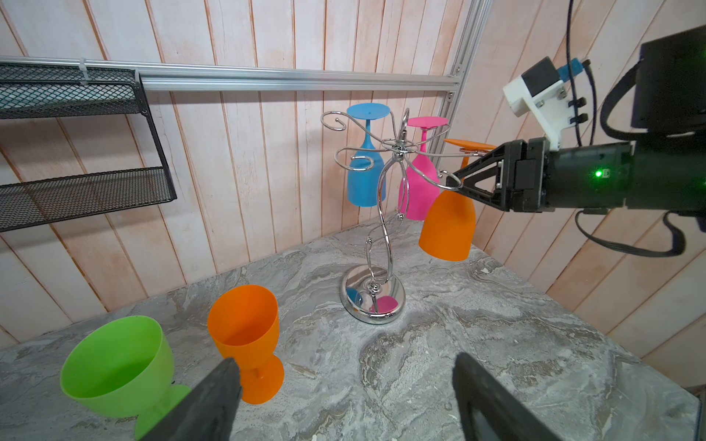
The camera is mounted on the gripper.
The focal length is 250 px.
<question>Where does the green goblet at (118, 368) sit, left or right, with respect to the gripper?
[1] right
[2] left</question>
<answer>[2]</answer>
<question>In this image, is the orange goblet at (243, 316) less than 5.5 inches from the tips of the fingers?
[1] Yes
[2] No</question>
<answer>[2]</answer>
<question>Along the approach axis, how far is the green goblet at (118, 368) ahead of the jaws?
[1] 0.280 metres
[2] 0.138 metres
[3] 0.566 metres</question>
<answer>[2]</answer>
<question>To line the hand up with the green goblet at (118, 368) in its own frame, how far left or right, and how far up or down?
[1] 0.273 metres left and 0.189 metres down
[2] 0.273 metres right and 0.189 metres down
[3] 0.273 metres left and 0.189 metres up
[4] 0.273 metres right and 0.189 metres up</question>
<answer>[1]</answer>
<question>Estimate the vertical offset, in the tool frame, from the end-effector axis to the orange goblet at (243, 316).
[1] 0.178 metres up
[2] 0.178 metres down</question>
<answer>[2]</answer>
